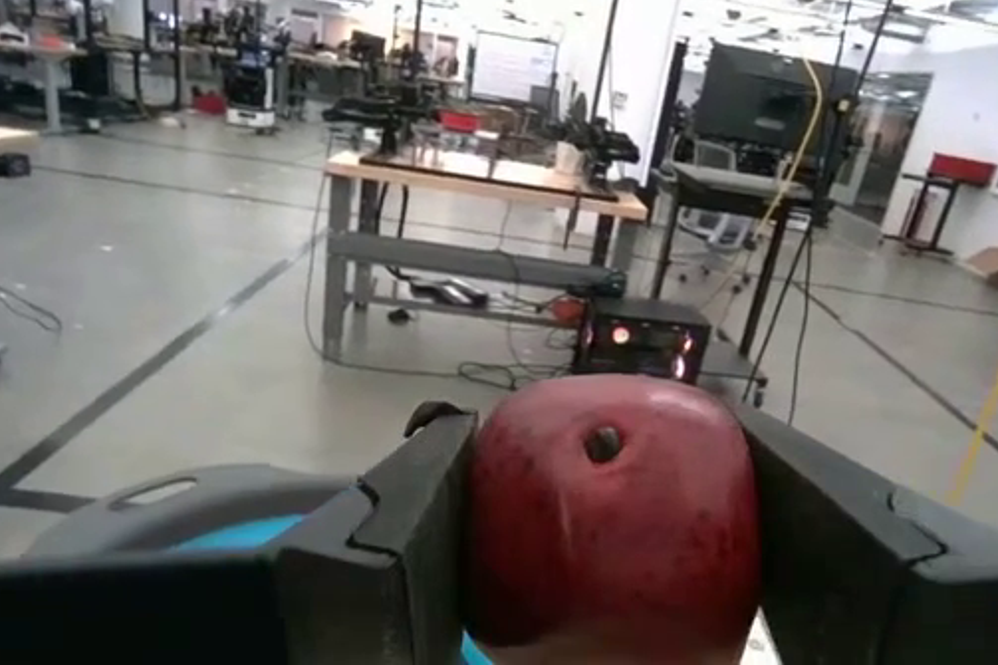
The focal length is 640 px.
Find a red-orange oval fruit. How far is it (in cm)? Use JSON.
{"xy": [612, 538], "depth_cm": 7.7}
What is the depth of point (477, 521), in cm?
8.6
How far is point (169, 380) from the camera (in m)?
2.379
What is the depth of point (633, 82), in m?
4.590
